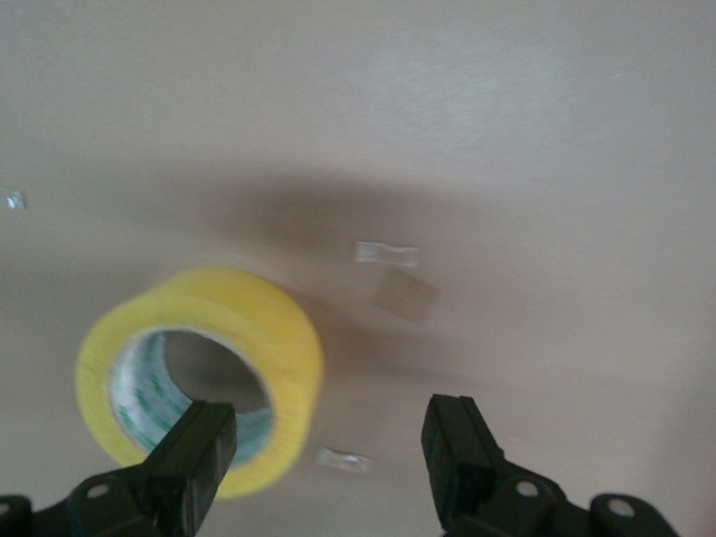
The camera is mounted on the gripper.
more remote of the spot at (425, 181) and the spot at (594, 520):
spot at (425, 181)
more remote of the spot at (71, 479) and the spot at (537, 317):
spot at (71, 479)
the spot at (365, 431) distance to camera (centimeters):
25.4
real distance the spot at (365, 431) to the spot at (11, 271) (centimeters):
22.1
